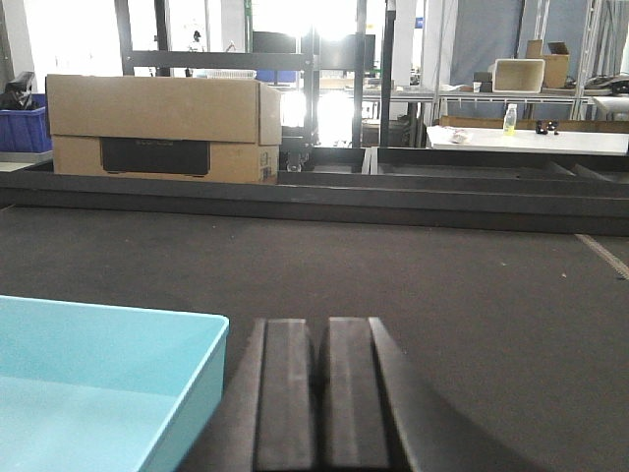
In this picture, how far from the camera is the spot at pixel (239,178)?
Options: 107.4 centimetres | 61.0 centimetres | 332.9 centimetres | 189.1 centimetres

107.4 centimetres

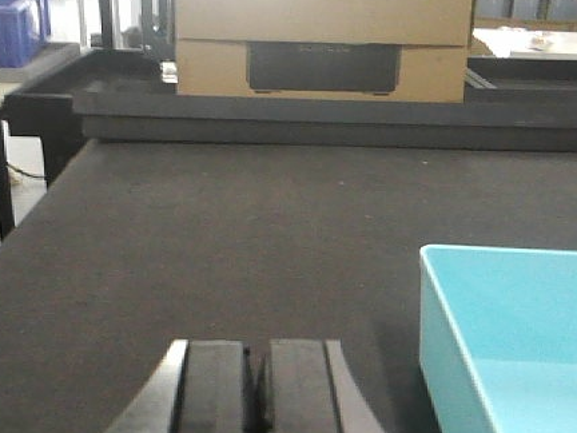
In this picture, how far from the camera is the spot at pixel (456,281)?
Options: 239.2 centimetres | 23.2 centimetres | 109.8 centimetres | 50.4 centimetres

50.4 centimetres

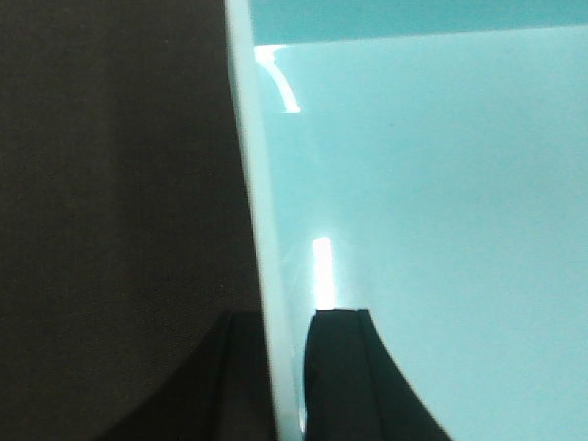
In this picture, how far from the camera is the spot at pixel (460,228)?
Options: 7.3 centimetres | 4.3 centimetres | 21.0 centimetres | 12.4 centimetres

21.0 centimetres

